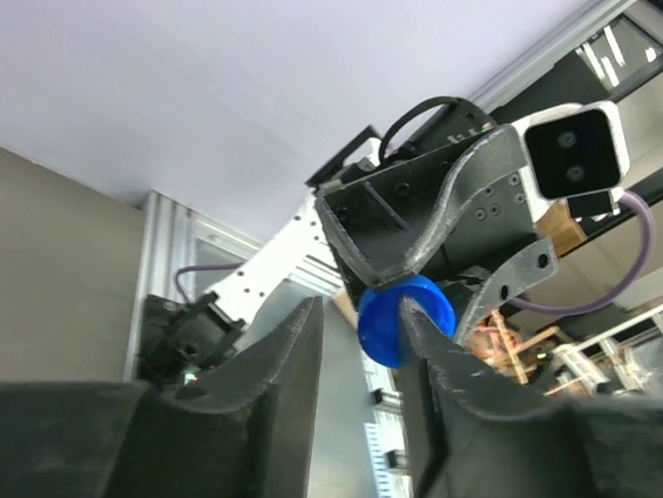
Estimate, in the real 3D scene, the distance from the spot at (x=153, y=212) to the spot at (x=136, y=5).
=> Just about 12.7in.
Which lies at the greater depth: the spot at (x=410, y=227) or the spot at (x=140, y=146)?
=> It's the spot at (x=140, y=146).
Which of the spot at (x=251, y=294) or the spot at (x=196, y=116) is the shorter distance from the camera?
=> The closer one is the spot at (x=251, y=294).
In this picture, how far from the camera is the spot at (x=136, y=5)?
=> Depth: 22.4in.
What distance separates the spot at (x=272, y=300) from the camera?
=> 34.8in, roughly.
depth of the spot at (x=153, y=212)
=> 30.7in or so.
